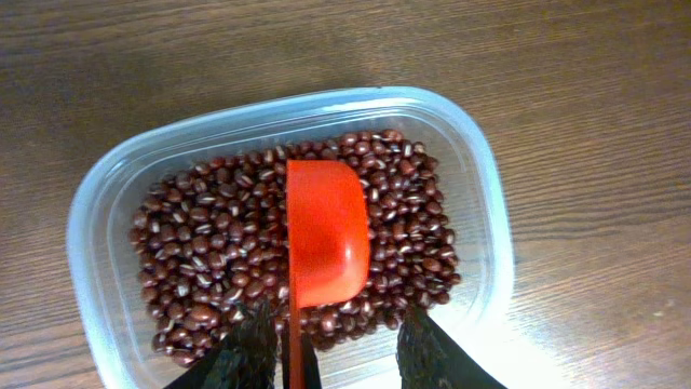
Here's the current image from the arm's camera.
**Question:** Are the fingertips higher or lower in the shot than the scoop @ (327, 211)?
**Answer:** Lower.

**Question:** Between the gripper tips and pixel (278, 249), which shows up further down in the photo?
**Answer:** The gripper tips.

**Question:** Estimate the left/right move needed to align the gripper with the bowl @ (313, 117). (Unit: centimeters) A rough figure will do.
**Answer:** Left: 1 cm.

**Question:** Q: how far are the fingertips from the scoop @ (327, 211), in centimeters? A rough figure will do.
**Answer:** 6 cm.

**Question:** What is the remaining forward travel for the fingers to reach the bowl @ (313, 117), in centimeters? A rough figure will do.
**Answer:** 6 cm.

